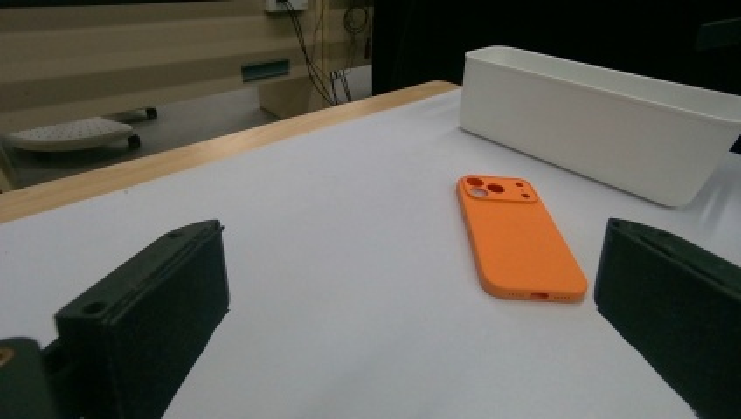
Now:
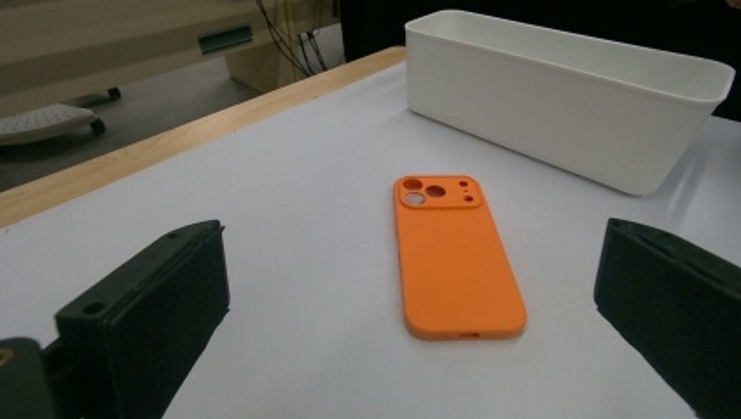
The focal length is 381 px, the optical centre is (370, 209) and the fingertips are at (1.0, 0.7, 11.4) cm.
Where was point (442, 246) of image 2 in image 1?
[507, 228]
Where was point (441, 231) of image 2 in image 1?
[505, 217]
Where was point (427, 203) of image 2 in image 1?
[490, 196]
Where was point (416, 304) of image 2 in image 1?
[491, 267]
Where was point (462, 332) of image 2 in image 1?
[533, 291]
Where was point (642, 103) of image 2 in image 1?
[677, 122]
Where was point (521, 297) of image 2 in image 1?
[581, 270]
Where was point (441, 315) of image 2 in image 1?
[513, 277]
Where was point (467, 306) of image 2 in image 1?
[535, 272]
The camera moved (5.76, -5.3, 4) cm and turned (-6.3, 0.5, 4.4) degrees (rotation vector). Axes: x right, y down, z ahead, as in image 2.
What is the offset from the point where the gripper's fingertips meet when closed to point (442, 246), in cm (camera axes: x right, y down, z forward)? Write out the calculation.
Match in image 1: (507, 228)
Lens distortion: small
With the camera's turn undone = (507, 228) rotated by (6.3, -0.5, -4.4) degrees = (503, 176)
Parallax in y = 176 - 246 = -70 px
Pixels from centre = 176 - 209 = -33 px
Depth = (focal length × move down - pixels from centre × move ahead) / parallax = (381 × (-5.3) - (-33) × 4) / (-70) = (-2019.3 - (-132)) / (-70) = -1887.3 / (-70) = 27.0 cm
Right of the camera = (x - centre x) × depth / focal length = (442 - 370) × 27.0 / 381 = 5.1 cm
Down from the camera = (y - centre y) × depth / focal length = (246 - 209) × 27.0 / 381 = 2.6 cm
Offset = (right, down, depth) - fingertips = (5.1, 2.6, 27.0) - (1.0, 0.7, 11.4) = (4.1, 1.9, 15.6) cm
Is that point where the fingertips would close? no
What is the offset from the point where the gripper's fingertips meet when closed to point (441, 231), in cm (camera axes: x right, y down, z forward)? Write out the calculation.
Match in image 1: (505, 217)
Lens distortion: small
With the camera's turn undone = (505, 217) rotated by (6.3, -0.5, -4.4) degrees = (501, 165)
Parallax in y = 165 - 231 = -66 px
Pixels from centre = 165 - 209 = -44 px
Depth = (focal length × move down - pixels from centre × move ahead) / parallax = (381 × (-5.3) - (-44) × 4) / (-66) = (-2019.3 - (-176)) / (-66) = -1843.3 / (-66) = 27.9 cm
Right of the camera = (x - centre x) × depth / focal length = (441 - 370) × 27.9 / 381 = 5.2 cm
Down from the camera = (y - centre y) × depth / focal length = (231 - 209) × 27.9 / 381 = 1.6 cm
Offset = (right, down, depth) - fingertips = (5.2, 1.6, 27.9) - (1.0, 0.7, 11.4) = (4.2, 0.9, 16.5) cm
Is that point where the fingertips would close? no
